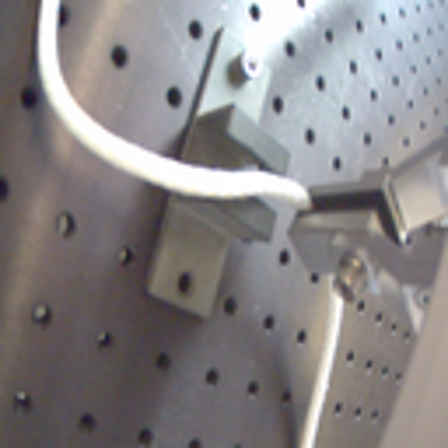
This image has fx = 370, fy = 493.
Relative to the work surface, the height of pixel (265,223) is 2.8cm.
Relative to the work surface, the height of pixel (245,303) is 0.0cm.
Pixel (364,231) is 6.6cm above the work surface.
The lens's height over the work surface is 12.5cm.
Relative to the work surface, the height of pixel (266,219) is 2.8cm.
